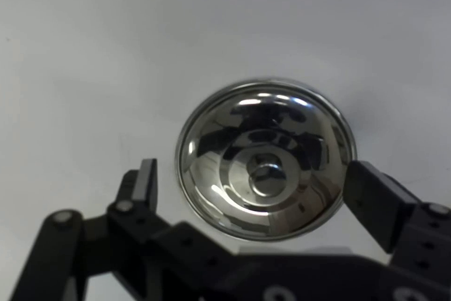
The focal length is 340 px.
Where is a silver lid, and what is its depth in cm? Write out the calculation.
Location: (266, 144)
Endpoints: (239, 237), (288, 80)
Size in the image = sqrt((288 - 239)**2 + (237 - 80)**2) = 164 px
Physical size ~ 8.8 cm
Depth = focal length * physical size / size in the image = 340 * 8.8 / 164 = 18.2 cm
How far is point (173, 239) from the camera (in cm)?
9.2
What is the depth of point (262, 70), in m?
0.172
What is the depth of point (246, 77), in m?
0.174
